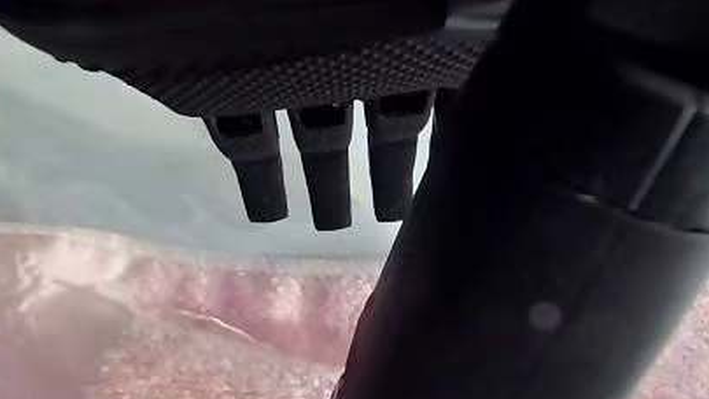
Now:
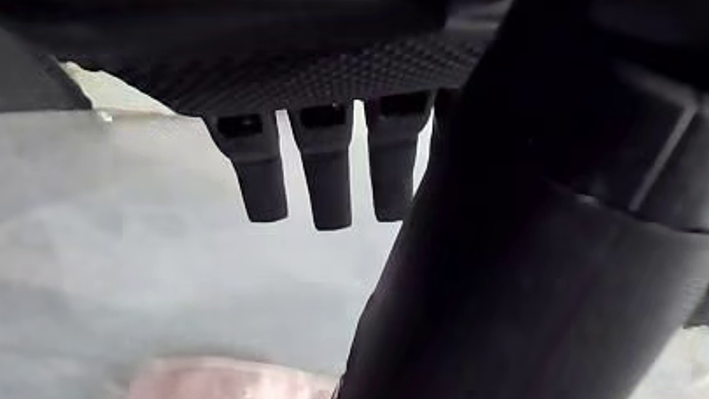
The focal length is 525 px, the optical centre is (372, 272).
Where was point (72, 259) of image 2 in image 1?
out of view
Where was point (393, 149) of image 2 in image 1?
on the gripper
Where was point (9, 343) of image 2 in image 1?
out of view
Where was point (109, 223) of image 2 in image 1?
out of view
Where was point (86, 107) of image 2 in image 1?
out of view
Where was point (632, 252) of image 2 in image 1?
on the gripper
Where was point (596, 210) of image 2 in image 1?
on the gripper
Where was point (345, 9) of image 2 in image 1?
on the gripper
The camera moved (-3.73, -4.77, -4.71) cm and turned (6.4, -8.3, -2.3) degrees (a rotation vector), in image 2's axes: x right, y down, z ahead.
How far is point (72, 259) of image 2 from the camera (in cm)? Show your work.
In image 1: out of view, so can't triangulate
Estimated depth: about 36.1 cm
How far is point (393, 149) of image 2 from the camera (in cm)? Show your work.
In image 1: it moves with the camera, so can't triangulate
Estimated depth: about 13.1 cm
